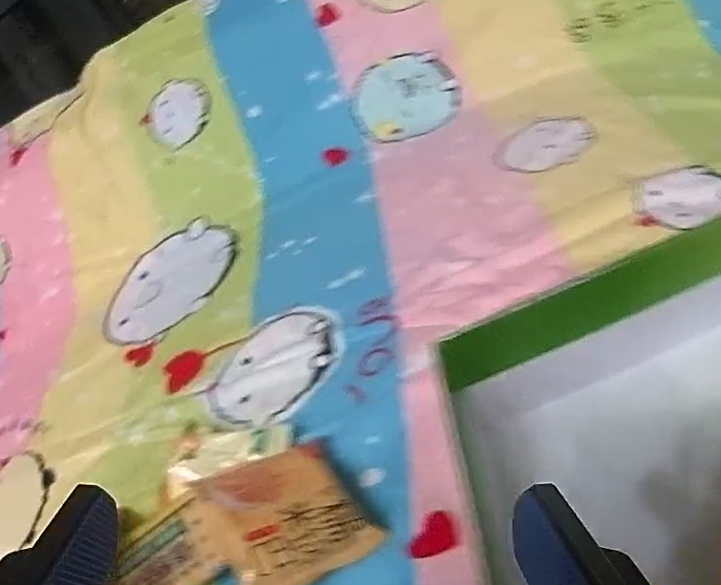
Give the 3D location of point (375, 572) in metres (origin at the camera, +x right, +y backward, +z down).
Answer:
(0.009, -0.265, 0.136)

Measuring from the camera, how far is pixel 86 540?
88 millimetres

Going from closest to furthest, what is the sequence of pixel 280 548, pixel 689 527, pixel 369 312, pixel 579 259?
1. pixel 689 527
2. pixel 280 548
3. pixel 579 259
4. pixel 369 312

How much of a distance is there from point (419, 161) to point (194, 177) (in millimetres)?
253

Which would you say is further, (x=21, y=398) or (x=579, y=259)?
(x=21, y=398)

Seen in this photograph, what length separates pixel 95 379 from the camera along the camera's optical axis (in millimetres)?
507

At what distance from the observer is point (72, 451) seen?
1.446ft

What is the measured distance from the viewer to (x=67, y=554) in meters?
0.081

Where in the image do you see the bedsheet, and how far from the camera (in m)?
[418,109], 0.571 m

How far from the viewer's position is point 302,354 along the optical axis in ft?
1.340

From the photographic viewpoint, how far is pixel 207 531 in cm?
29.5

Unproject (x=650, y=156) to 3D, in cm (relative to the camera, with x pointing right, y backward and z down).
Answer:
(21.4, -39.0, -10.3)

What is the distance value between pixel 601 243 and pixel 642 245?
0.028 metres

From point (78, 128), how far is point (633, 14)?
62.4 cm

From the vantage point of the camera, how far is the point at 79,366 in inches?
21.04

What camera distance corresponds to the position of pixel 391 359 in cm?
36.7

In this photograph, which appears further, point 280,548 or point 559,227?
point 559,227

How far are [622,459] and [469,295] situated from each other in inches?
6.17
